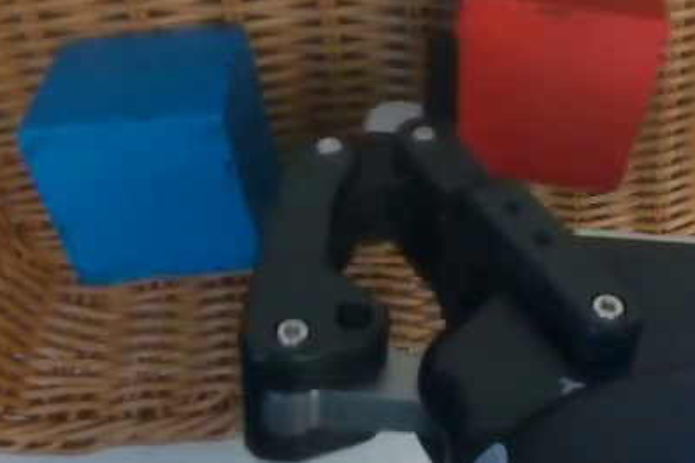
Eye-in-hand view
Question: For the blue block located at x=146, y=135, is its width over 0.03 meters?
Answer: Yes.

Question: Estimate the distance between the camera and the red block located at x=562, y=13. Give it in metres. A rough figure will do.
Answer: 0.24 meters.

